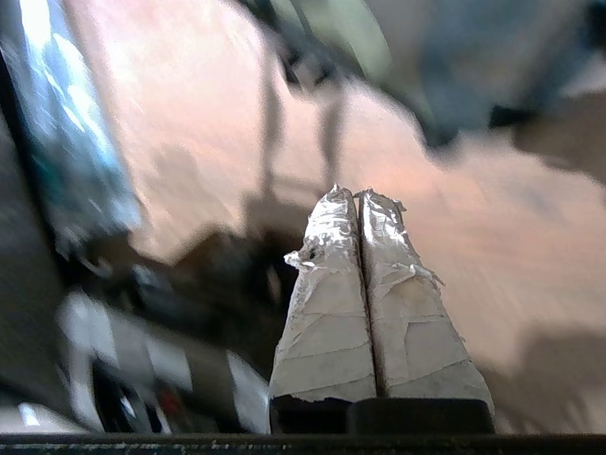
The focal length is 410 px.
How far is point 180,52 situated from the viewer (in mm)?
579

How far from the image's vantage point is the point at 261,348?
1.385ft

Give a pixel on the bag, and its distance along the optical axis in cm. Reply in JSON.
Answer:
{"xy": [419, 56], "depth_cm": 28.9}

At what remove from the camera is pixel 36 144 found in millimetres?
695

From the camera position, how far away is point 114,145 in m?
0.71

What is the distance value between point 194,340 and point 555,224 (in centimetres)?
41.5

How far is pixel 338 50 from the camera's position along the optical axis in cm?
31.9

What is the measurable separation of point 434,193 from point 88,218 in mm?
600

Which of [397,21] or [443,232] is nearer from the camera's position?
[397,21]

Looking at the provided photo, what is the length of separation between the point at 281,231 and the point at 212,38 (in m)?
0.28

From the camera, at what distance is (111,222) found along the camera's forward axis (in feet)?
2.47

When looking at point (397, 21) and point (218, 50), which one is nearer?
point (397, 21)

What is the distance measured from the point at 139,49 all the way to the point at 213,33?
13.9 cm

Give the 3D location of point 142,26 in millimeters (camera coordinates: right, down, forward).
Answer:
(-228, -285, 589)

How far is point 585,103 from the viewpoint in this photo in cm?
38.6

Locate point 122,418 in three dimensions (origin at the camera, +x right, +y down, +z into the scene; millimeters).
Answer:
(-235, 248, 538)

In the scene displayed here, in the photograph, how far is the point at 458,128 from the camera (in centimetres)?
30.1

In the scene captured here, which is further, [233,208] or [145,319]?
[233,208]
